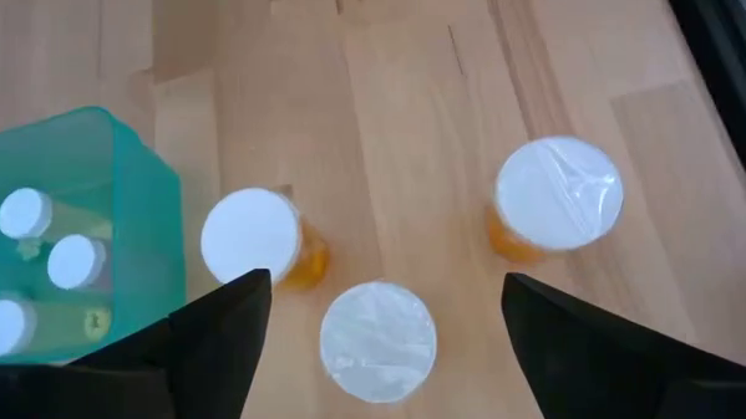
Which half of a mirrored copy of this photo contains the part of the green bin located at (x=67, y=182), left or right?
right
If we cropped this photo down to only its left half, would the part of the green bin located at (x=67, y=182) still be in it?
yes
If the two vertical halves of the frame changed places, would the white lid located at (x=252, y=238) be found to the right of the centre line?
yes
